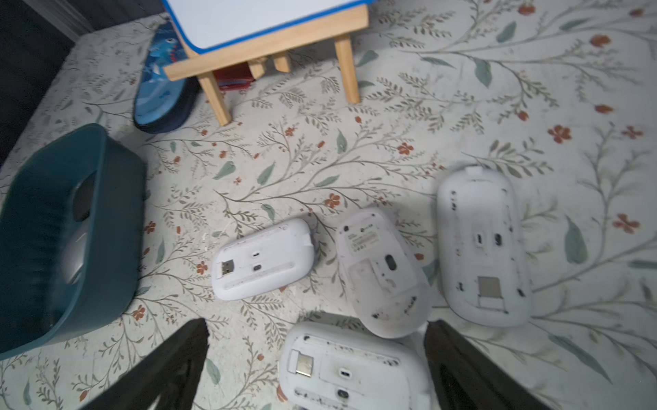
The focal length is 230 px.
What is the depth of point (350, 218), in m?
0.207
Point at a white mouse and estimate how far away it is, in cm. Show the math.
Position in the image: (384, 278)
Edge pixels: (346, 291), (414, 256)
Size in pixels = √((414 - 346)² + (291 - 256)²) = 76 px
True size ≈ 5.8 cm
Depth = focal length × true size / size in pixels = 230 × 5.8 / 76 = 17.6 cm
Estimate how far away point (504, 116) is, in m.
0.221
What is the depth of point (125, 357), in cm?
24.8
